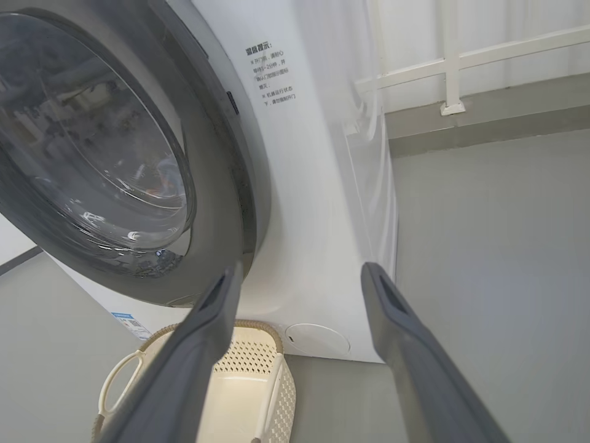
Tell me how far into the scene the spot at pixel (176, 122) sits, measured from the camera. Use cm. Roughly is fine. Somewhere near 23 cm.
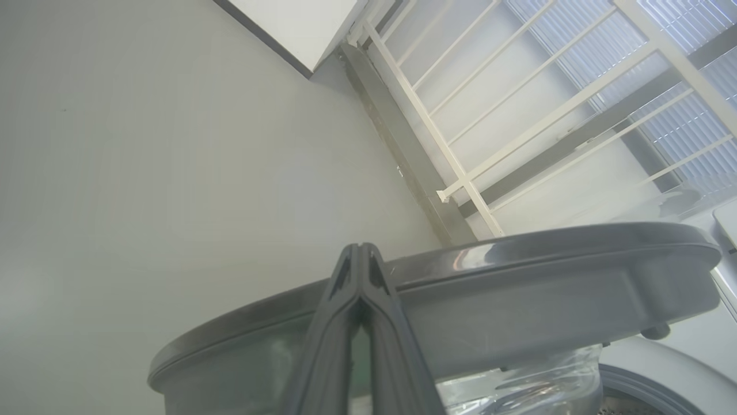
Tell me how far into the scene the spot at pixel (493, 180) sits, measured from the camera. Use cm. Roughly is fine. Somewhere near 109 cm.
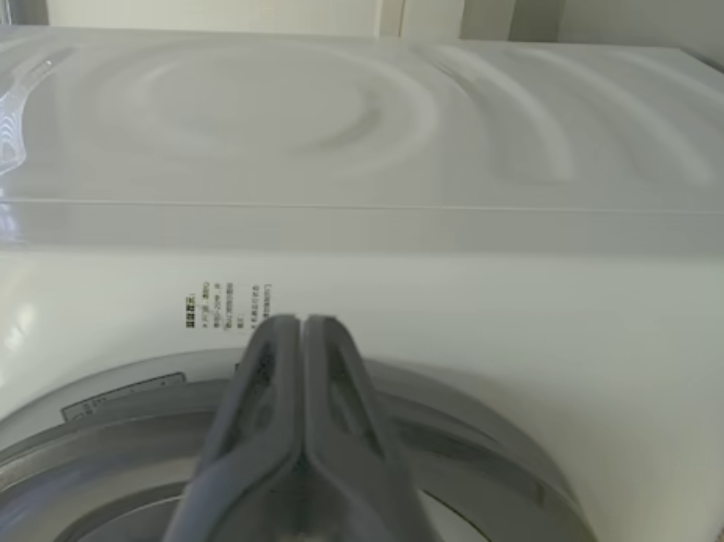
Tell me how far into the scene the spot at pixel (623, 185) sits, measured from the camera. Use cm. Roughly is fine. Somewhere near 46 cm.
